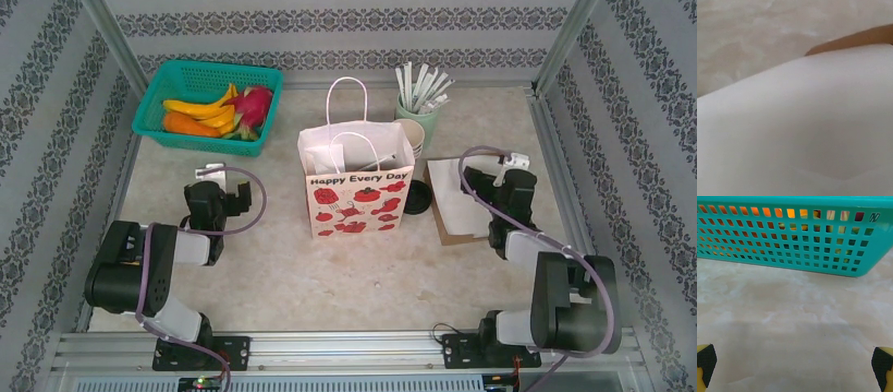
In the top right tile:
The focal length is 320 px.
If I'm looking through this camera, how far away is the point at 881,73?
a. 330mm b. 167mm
b
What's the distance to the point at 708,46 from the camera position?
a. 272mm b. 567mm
a
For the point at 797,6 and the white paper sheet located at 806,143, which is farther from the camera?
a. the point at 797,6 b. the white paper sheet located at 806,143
a
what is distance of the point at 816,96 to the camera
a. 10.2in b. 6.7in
b
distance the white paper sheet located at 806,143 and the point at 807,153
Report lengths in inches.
0.2in.
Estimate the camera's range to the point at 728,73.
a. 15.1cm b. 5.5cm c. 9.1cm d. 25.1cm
d
